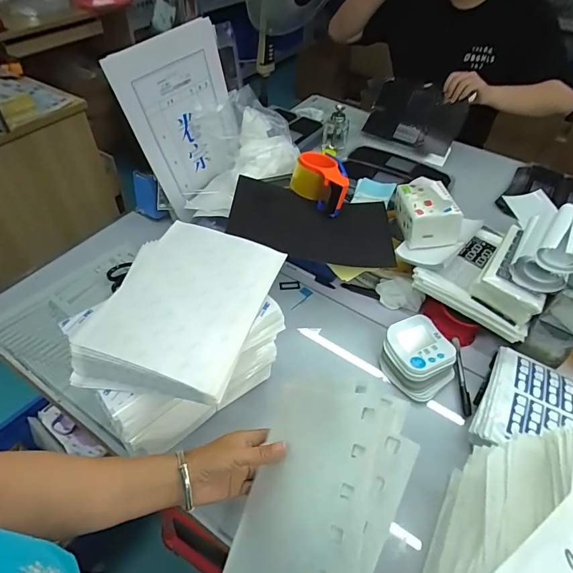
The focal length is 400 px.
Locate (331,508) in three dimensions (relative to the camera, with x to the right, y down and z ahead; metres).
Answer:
(0.043, 0.214, 0.384)

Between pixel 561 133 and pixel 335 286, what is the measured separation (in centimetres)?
168.4

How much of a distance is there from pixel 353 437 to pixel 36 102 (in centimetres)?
119.5

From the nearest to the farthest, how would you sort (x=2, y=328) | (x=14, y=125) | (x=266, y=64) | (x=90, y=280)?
(x=2, y=328)
(x=90, y=280)
(x=14, y=125)
(x=266, y=64)

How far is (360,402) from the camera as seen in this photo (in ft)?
1.35

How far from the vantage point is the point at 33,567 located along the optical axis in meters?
0.25

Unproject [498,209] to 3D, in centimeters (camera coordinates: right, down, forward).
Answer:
(53.3, -19.4, 100.2)

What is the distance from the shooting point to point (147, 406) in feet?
1.43

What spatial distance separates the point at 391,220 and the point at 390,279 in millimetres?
118

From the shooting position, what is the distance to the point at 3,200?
1.15m

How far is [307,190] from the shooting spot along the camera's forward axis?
0.79m

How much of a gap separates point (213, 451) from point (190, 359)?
4.39 inches

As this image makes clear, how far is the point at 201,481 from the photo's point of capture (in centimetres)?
43.2

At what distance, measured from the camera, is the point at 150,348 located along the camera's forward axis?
0.44 m

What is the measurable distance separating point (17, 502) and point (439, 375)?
55.8cm

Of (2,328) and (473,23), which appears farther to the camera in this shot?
(473,23)

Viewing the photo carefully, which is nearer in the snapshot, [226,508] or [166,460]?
[166,460]

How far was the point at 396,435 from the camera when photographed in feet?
1.24

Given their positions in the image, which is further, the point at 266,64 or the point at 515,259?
the point at 266,64

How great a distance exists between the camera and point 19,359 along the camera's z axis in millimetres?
641

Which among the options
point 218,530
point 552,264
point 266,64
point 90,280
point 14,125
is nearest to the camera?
point 218,530

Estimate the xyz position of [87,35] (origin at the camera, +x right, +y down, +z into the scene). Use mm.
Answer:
(-783, -986, 1564)

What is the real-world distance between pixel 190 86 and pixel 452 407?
0.73 meters
